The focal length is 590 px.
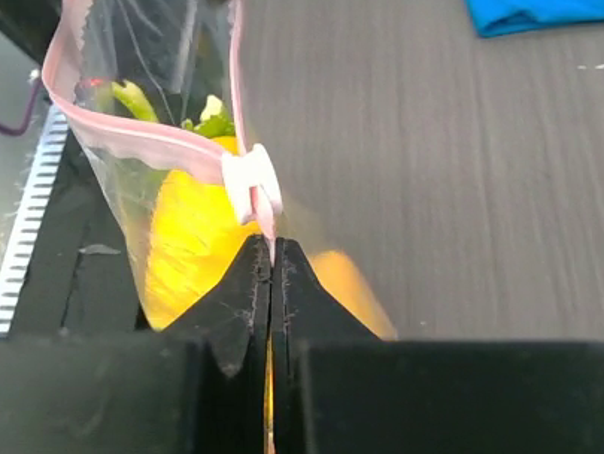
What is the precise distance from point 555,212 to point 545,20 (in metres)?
0.18

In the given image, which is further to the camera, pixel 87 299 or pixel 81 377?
pixel 87 299

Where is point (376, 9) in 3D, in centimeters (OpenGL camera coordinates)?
(7.1, 20.8, -54.8)

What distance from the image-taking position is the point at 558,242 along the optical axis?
0.44 m

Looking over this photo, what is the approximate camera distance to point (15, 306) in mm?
466

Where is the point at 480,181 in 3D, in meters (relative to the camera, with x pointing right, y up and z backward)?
(0.142, 0.036, -0.466)

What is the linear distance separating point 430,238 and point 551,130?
13.8cm

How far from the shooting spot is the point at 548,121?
480 millimetres

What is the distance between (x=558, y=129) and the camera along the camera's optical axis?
47.7cm

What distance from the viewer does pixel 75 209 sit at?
0.49m

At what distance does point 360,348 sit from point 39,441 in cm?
1.9

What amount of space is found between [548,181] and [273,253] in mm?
385

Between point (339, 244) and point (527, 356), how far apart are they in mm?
423

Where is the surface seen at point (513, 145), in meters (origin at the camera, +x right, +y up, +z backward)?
(0.172, 0.066, -0.475)

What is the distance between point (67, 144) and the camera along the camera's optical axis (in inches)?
20.54

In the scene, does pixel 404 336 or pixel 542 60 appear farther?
pixel 542 60

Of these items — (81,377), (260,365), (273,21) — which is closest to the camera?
(81,377)

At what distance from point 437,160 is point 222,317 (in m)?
0.41

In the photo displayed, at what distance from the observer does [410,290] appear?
438 mm

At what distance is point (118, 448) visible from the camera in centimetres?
3.2

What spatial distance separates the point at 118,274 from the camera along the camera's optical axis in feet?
1.53

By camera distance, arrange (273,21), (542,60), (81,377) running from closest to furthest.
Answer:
(81,377), (542,60), (273,21)

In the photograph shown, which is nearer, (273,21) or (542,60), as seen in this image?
(542,60)
